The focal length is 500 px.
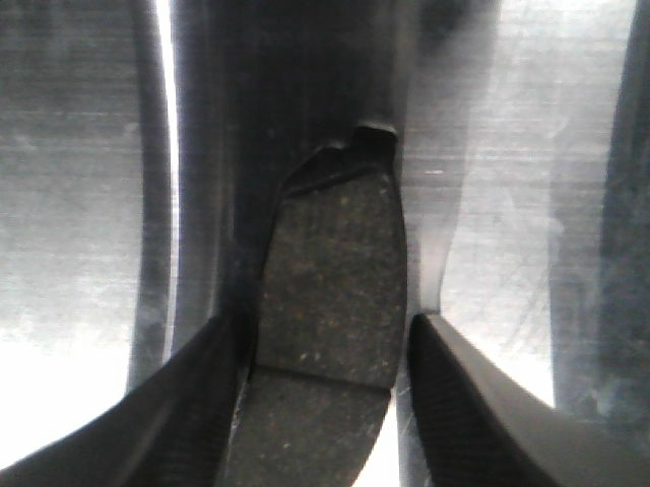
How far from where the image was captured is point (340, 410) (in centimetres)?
11.5

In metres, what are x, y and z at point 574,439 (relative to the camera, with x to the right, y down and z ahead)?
(0.033, 0.028, 0.067)

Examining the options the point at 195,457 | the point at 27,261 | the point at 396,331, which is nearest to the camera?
the point at 195,457

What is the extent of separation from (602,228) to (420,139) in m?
0.048

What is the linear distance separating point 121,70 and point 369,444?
105 mm

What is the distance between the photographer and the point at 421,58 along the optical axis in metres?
0.114

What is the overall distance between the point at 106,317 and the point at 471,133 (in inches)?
4.18

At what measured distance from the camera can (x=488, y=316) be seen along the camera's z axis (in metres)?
0.129

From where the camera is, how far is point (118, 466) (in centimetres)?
6.5

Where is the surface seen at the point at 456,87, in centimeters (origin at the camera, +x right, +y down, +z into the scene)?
(3.0, -3.2, 11.5)

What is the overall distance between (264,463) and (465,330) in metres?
0.059

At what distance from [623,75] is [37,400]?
0.174 meters

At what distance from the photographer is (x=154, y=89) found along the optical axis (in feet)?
0.393

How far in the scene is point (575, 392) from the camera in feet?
0.436

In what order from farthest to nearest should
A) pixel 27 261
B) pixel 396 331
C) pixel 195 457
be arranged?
1. pixel 27 261
2. pixel 396 331
3. pixel 195 457

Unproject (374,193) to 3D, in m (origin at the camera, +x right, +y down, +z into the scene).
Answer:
(0.010, -0.007, 0.103)

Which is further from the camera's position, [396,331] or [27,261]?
[27,261]

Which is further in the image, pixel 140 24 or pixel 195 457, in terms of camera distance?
pixel 140 24

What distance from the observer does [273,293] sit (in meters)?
0.109

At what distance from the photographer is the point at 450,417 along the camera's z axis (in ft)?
0.290

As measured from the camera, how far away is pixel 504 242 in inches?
4.87

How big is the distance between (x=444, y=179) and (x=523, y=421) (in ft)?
0.204

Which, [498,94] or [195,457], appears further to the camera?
[498,94]
